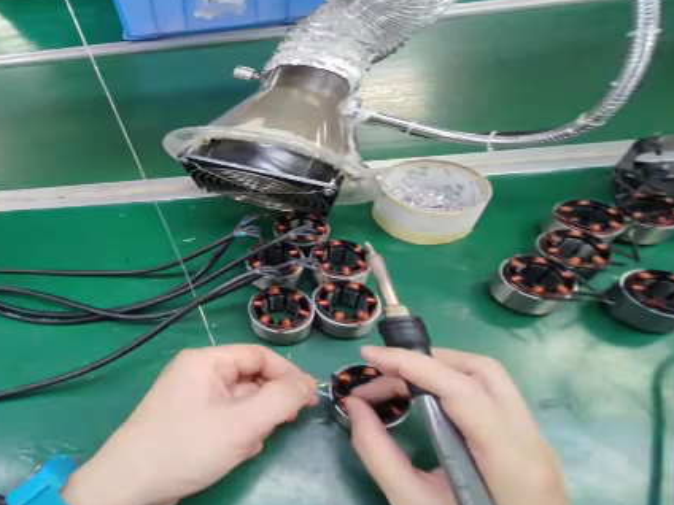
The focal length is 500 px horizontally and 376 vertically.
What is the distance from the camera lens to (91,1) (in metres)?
0.921

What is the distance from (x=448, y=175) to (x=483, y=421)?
0.287 metres

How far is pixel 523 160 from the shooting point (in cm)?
52.8

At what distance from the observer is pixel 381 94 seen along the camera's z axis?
2554mm

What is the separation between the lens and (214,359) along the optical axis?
0.291m

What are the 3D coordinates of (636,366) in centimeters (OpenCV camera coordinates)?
(18.4, 9.2, 43.3)

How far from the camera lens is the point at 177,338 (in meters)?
0.382

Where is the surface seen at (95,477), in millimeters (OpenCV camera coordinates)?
(-114, 140, 240)

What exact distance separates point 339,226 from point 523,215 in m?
0.154

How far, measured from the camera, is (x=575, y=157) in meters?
0.535

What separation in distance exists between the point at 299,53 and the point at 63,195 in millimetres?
306

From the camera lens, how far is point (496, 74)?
5.593ft

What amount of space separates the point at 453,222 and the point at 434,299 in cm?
8.7

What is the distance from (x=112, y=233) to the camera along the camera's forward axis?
0.434m

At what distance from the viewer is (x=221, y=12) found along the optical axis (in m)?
0.705

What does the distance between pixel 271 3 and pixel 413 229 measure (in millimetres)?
558

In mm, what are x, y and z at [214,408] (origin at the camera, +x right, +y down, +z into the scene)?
(-63, 104, 269)
